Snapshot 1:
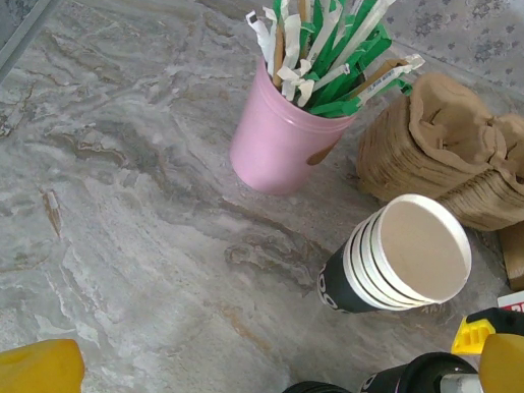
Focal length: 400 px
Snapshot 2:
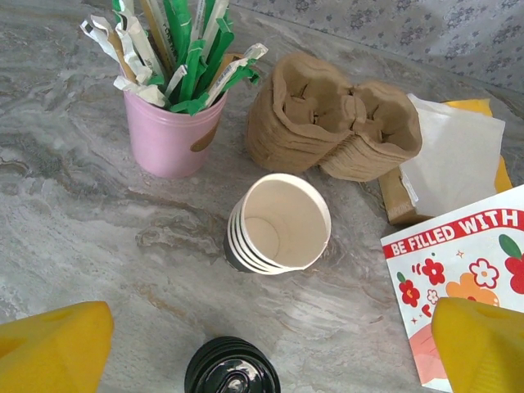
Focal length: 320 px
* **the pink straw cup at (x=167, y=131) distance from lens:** 0.323 m
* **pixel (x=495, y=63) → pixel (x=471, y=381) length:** 0.849 m
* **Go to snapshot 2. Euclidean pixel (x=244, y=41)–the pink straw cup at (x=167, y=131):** 0.313 m
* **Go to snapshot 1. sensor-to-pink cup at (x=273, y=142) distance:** 0.397 m
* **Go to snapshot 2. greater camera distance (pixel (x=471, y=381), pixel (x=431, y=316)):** pixel (x=431, y=316)
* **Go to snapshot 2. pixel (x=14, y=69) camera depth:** 0.421 m
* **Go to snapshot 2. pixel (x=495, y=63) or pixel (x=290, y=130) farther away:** pixel (x=495, y=63)
